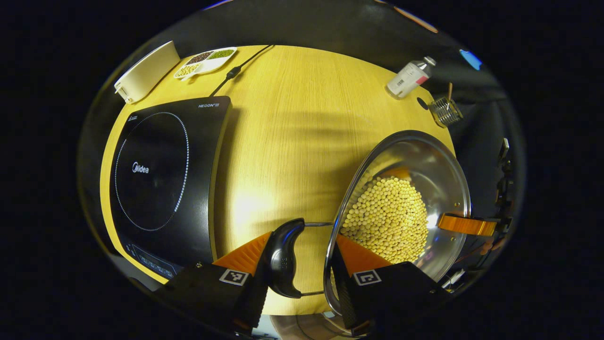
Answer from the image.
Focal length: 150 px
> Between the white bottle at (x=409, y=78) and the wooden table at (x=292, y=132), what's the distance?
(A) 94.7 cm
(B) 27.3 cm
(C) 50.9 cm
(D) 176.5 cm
B
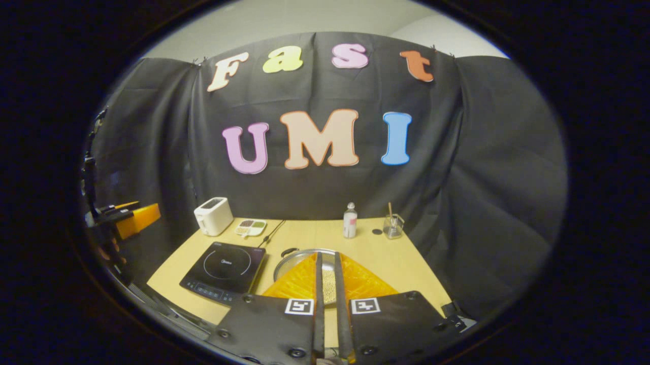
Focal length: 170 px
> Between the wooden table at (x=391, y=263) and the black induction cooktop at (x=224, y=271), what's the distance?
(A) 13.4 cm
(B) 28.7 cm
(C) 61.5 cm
C
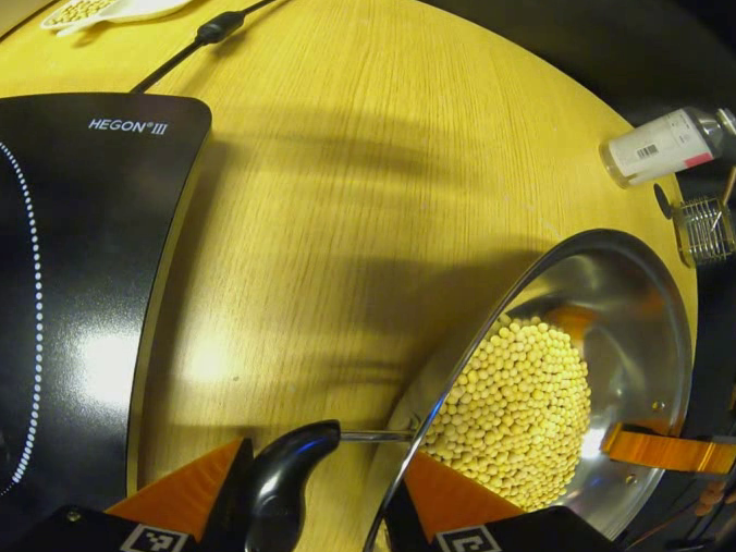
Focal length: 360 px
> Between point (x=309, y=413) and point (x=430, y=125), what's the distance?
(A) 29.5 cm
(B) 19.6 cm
B
